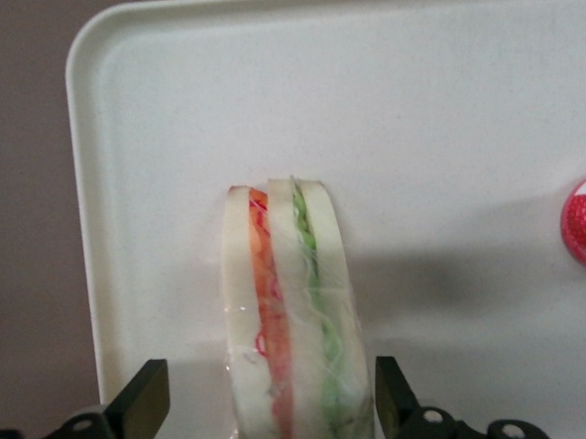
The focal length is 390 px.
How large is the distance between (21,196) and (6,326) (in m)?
0.070

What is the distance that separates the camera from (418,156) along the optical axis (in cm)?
18.4

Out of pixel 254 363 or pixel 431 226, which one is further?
pixel 431 226

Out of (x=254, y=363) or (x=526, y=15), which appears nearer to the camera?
(x=254, y=363)

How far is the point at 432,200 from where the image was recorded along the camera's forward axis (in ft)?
0.605

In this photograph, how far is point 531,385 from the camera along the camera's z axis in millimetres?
186

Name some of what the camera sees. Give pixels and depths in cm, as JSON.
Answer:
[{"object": "sandwich", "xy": [292, 320], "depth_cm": 13.5}, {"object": "tray", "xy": [453, 100], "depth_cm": 18.1}]

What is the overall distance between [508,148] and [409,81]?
0.057 metres

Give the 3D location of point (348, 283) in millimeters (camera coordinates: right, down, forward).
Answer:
(21, 25, 147)

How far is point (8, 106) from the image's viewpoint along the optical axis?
0.197 meters

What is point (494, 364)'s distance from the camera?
0.612 ft

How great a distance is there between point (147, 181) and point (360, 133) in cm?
10.8

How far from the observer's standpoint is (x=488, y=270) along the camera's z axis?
18.4cm

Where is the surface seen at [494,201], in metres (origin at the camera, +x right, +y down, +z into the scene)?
(0.096, -0.009, 0.182)

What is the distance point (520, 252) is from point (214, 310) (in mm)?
153

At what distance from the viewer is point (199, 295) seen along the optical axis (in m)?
0.194

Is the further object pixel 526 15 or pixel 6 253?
pixel 6 253

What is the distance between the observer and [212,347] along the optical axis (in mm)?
196
